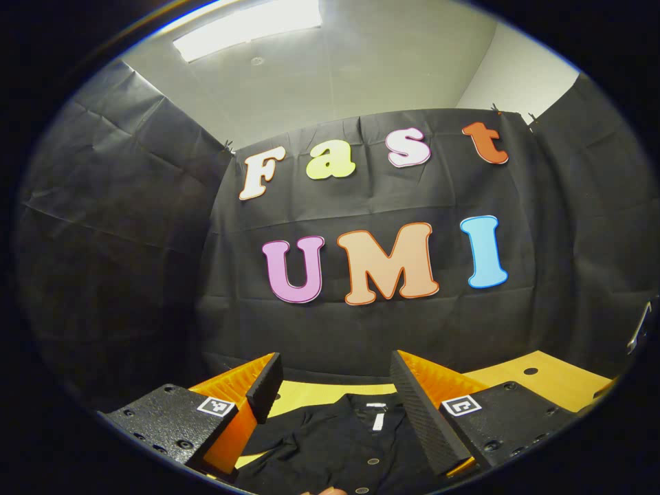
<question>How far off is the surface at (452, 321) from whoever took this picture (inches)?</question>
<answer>24.6 inches</answer>
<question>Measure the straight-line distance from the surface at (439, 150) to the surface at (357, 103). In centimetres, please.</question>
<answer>183.2 centimetres</answer>
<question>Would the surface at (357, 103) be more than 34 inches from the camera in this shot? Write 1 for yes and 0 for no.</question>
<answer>1</answer>
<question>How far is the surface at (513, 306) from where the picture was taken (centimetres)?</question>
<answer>53.2 centimetres</answer>
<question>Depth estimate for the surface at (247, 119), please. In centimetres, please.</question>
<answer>212.3 centimetres</answer>
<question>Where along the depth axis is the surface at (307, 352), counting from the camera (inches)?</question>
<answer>30.3 inches</answer>
